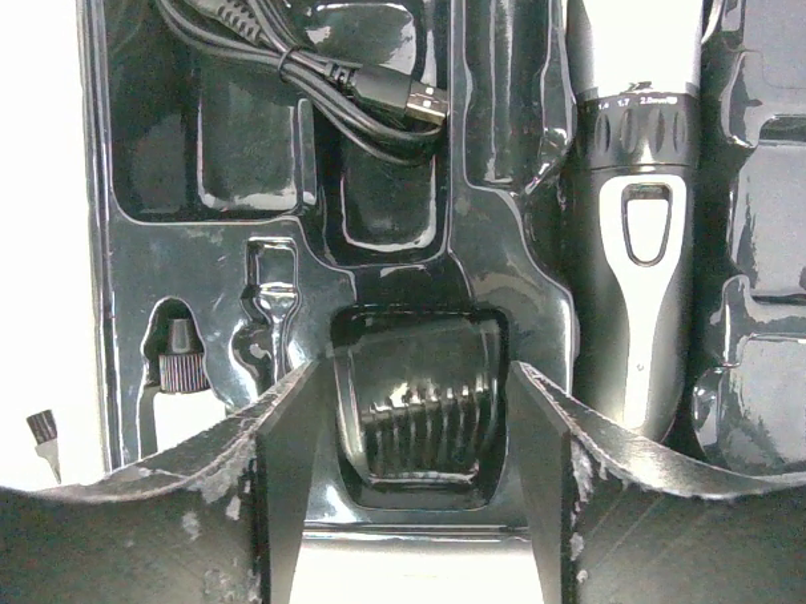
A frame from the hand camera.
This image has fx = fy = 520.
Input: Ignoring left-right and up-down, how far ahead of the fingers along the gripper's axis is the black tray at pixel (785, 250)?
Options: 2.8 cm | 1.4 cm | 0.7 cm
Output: 2.8 cm
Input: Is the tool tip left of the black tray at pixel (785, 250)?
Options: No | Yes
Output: Yes
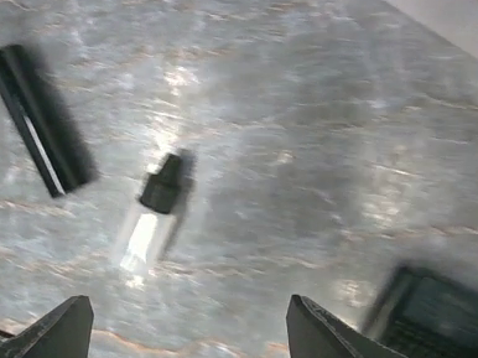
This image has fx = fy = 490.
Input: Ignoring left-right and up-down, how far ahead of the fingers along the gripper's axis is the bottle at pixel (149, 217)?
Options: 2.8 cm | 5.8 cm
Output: 5.8 cm
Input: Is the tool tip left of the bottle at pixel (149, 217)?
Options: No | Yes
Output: No
